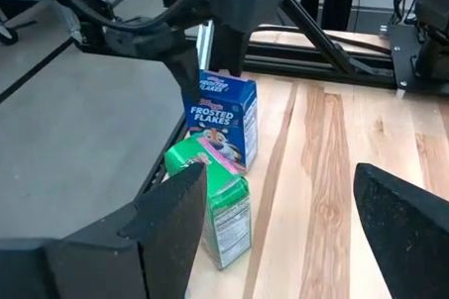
On the wrist cam picture, the green cereal box at pixel (227, 221) is away from where the fingers aim, vertically, by 11.4 cm down.
For alignment with the blue cereal box at pixel (223, 116), the direction of travel is left.
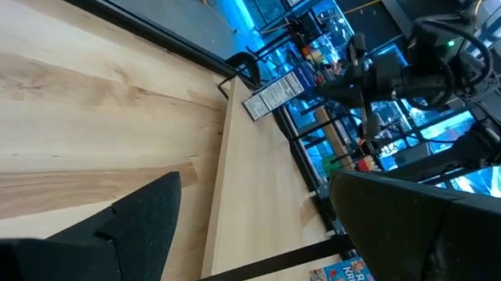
On the wrist cam picture, the small blue cardboard cereal box at pixel (345, 274) is away from where the fingers aim, vertically, by 29.0 cm down.
For alignment with the small blue cardboard cereal box at pixel (345, 274), the direction of travel is right.
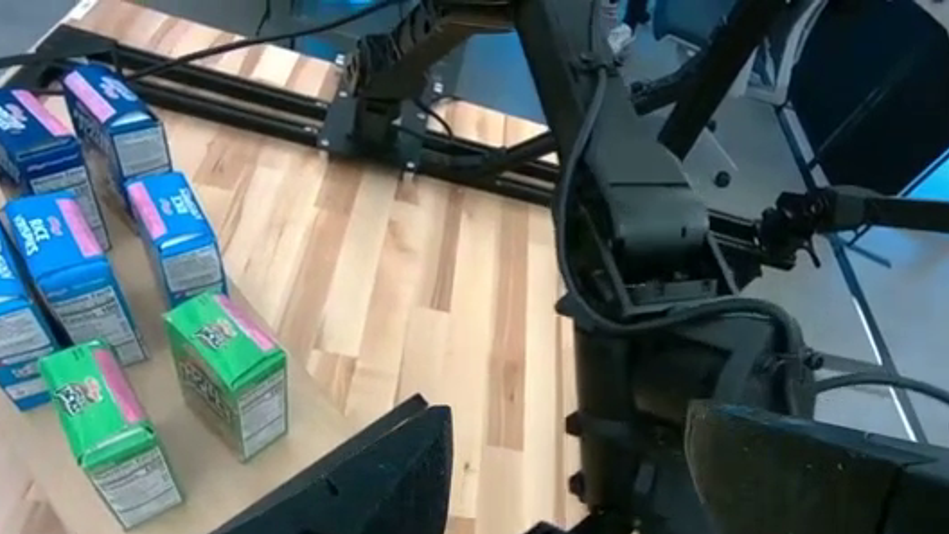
On the wrist cam picture, the green cereal box at pixel (110, 434) is away from where the fingers aim, vertically, by 11.1 cm down.
For alignment with the green cereal box at pixel (110, 434), the direction of travel is left.
